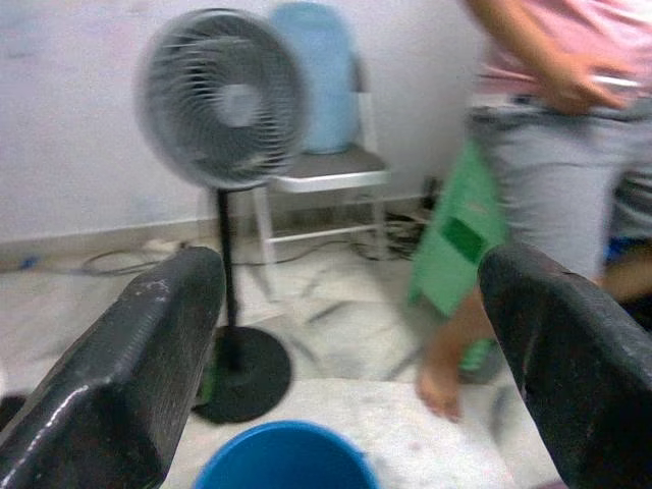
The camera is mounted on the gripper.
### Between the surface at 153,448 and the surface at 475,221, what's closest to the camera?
the surface at 153,448

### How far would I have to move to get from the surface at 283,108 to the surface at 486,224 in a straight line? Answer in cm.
~57.0 cm

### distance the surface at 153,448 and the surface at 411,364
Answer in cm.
~109.1 cm

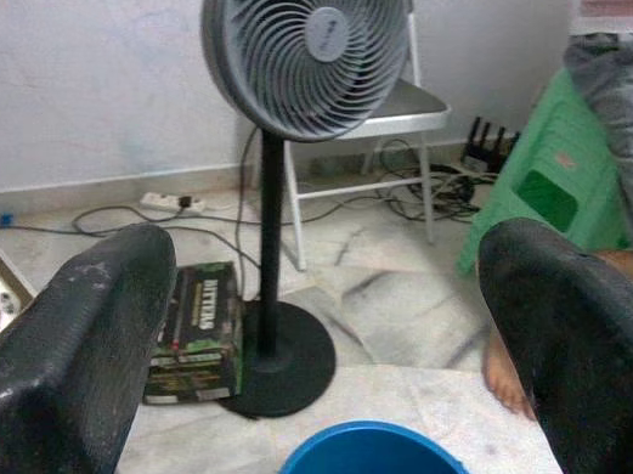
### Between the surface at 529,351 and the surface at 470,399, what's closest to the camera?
the surface at 529,351

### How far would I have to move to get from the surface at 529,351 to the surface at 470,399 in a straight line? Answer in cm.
~100.0 cm

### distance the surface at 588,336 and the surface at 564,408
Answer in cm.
~1.4 cm

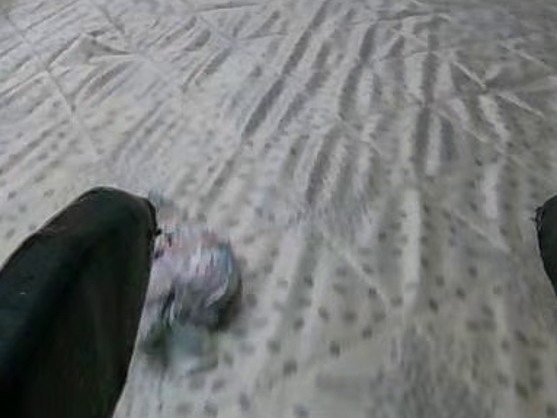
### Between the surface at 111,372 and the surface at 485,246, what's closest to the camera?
the surface at 111,372

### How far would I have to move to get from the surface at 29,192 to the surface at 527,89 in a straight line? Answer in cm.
~46.5 cm

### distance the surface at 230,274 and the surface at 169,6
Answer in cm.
~46.7 cm

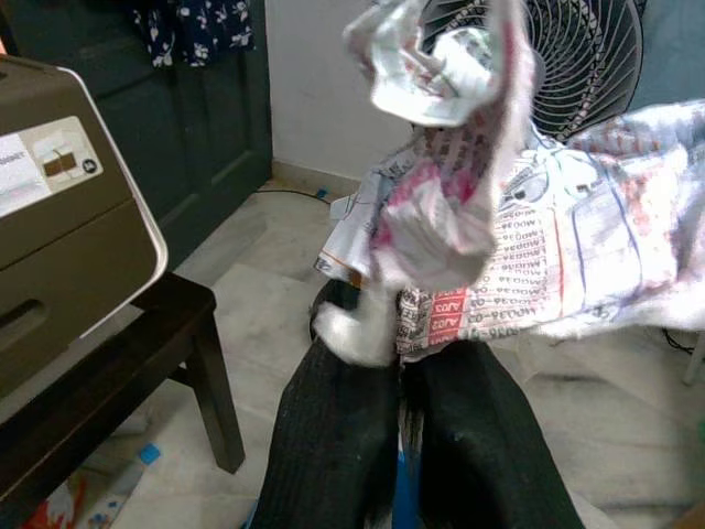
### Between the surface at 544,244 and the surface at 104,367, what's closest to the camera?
the surface at 544,244

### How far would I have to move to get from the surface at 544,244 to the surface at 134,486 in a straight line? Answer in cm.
~91.6 cm

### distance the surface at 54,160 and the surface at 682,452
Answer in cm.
~111.6 cm

